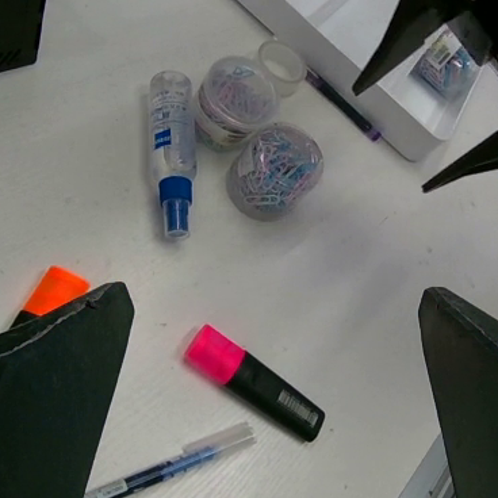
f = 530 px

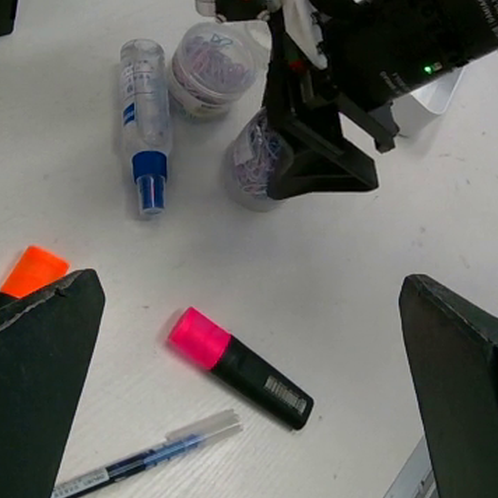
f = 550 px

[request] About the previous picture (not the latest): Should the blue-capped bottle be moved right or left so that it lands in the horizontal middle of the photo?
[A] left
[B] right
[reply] [B]
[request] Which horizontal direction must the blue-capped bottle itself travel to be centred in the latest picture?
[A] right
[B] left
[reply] [A]
